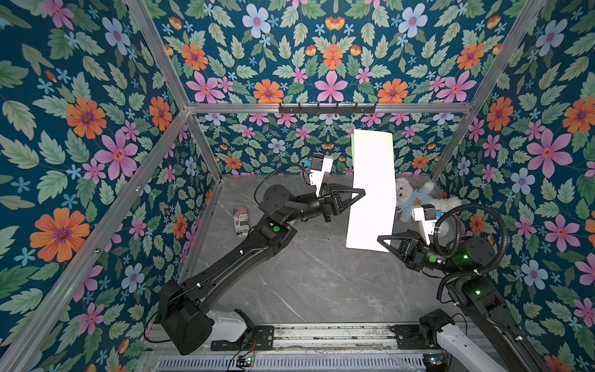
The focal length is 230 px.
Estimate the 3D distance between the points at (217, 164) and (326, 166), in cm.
90.3
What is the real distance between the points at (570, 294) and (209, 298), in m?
0.907
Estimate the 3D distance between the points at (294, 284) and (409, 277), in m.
0.448
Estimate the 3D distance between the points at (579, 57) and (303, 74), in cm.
78.1
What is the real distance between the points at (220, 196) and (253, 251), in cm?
77.3
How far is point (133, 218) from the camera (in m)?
0.711
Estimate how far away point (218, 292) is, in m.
0.437
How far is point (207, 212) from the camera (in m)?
1.146
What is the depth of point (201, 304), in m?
0.407
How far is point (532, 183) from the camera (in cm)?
71.5
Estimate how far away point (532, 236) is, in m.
0.720
